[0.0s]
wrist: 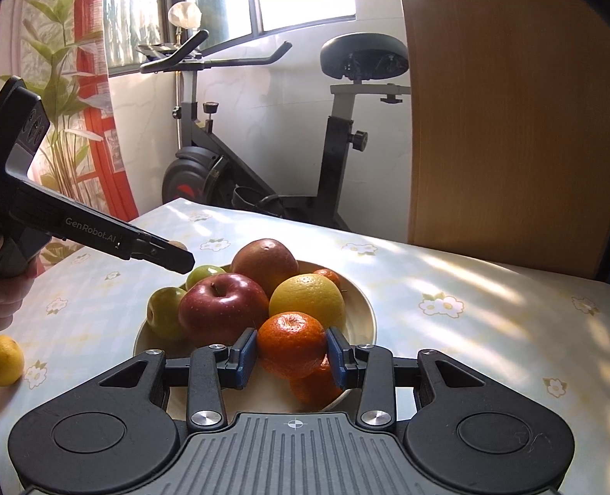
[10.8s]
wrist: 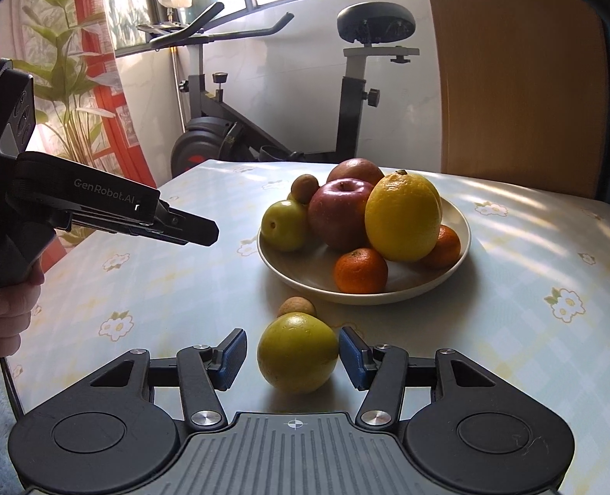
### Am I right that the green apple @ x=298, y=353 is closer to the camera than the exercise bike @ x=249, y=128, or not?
yep

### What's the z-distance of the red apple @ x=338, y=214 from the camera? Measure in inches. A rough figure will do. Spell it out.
nine inches

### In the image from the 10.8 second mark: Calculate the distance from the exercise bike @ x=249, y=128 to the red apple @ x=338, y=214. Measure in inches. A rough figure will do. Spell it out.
thirty-two inches

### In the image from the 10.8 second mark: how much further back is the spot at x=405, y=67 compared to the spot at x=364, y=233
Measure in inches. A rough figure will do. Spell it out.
twenty-three inches

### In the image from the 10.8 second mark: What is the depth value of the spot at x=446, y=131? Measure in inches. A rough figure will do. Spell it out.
sixteen inches

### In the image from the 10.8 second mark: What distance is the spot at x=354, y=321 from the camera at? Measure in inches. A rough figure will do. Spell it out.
eight inches

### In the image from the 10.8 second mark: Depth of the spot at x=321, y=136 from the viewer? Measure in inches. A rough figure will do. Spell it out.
forty-four inches

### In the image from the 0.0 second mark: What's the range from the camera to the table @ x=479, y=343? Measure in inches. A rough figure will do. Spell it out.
eight inches

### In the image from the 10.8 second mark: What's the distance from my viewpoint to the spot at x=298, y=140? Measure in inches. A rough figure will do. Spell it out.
forty-six inches

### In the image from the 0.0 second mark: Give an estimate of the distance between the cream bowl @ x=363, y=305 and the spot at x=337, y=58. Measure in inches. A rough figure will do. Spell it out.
twenty-one inches

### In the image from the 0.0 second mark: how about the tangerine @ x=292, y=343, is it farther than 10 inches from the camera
nope

